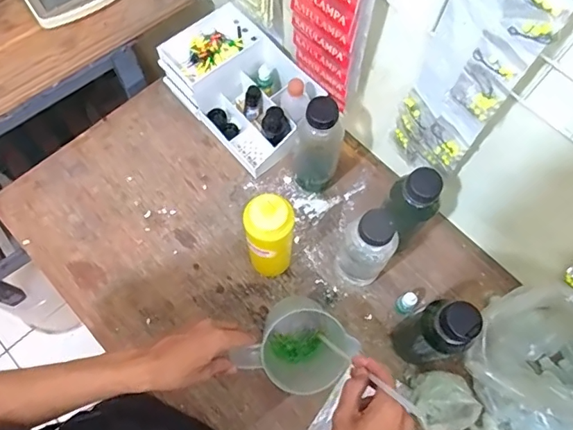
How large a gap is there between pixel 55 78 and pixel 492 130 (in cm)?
61.7

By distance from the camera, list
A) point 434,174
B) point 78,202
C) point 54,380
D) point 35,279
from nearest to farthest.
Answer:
1. point 54,380
2. point 434,174
3. point 78,202
4. point 35,279

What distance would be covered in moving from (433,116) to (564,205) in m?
0.185

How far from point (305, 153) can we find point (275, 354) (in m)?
0.290

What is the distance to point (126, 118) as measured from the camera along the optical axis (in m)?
0.774

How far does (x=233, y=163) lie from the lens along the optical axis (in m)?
0.748

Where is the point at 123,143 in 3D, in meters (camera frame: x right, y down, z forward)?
(-0.263, -0.115, 0.765)

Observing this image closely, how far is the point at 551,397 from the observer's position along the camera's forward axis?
579mm

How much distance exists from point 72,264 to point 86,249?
0.029 metres

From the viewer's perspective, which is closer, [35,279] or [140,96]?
[140,96]

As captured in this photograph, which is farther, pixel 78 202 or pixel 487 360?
pixel 78 202

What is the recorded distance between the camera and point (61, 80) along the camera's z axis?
725 millimetres

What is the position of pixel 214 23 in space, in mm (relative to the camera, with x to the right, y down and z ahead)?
(-113, -299, 740)

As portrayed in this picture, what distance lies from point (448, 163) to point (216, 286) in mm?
359

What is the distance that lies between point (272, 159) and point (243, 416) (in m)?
0.367

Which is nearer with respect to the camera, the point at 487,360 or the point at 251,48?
the point at 487,360

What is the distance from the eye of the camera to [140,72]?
2.795ft

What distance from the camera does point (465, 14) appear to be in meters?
0.424

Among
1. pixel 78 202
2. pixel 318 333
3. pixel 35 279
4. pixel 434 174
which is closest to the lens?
pixel 434 174

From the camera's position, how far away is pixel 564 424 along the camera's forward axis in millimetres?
566

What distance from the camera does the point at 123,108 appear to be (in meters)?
0.782

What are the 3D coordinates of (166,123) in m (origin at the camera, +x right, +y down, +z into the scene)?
(-0.196, -0.149, 0.776)

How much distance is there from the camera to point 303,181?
2.402 ft
